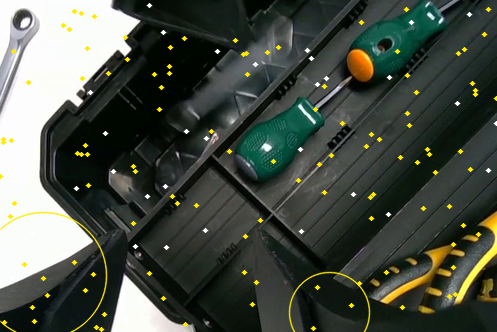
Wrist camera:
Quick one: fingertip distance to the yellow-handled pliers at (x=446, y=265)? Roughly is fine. 11 centimetres.
